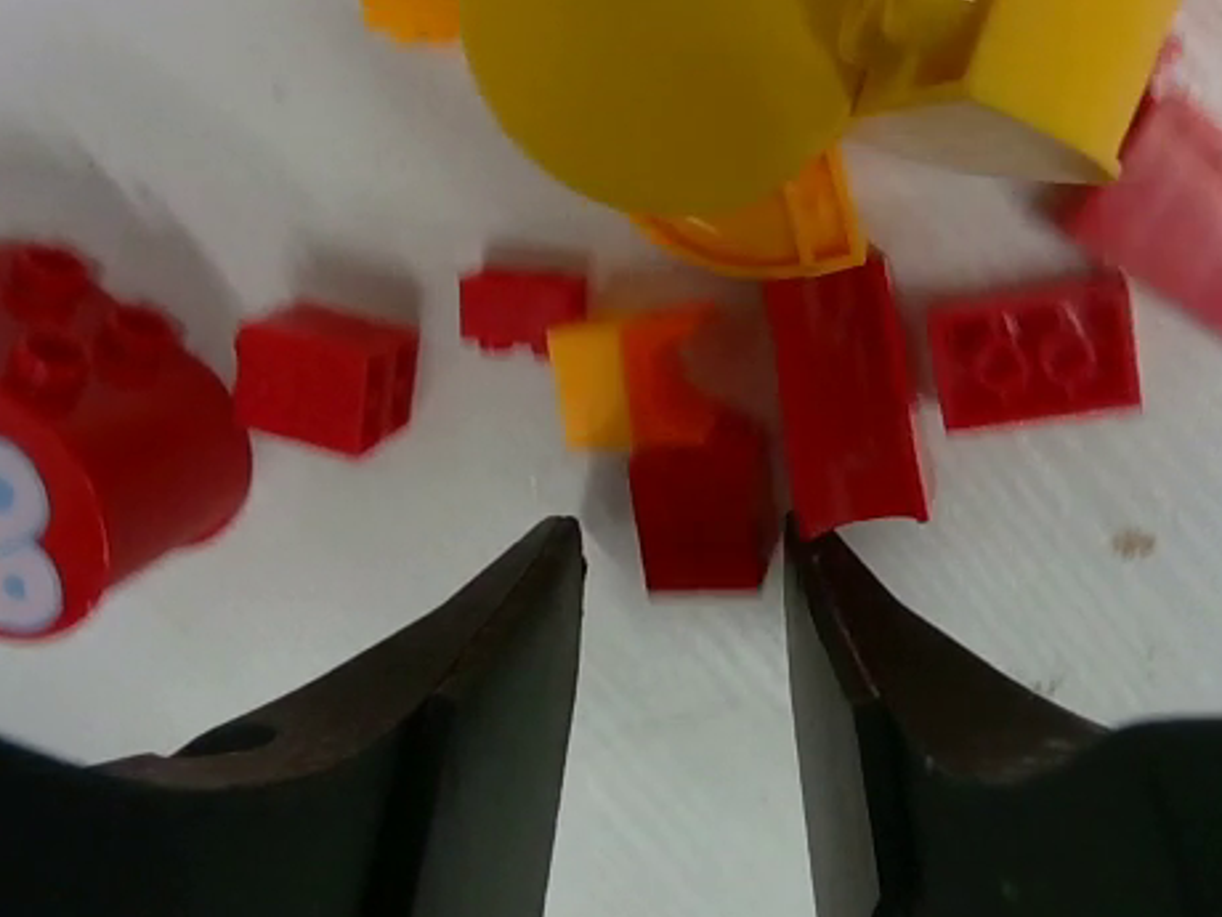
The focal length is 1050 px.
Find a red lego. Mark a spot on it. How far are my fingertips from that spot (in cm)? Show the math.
Where the fingertips would meet: at (682, 537), depth ≈ 14.9 cm
Red lego: at (51, 439), depth ≈ 13.5 cm
Ahead = object depth − fingertip depth = 13.5 − 14.9 = -1.4 cm
Right of the fingertips ≈ -8.2 cm
Down from the fingertips ≈ -1.4 cm
Straight-line distance = √(ahead² + right² + down²) = √((-1.4)² + (-8.2)² + (-1.4)²) = 8.4 cm
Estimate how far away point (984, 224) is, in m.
0.13
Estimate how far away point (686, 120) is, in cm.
9.4
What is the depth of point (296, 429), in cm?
14.6
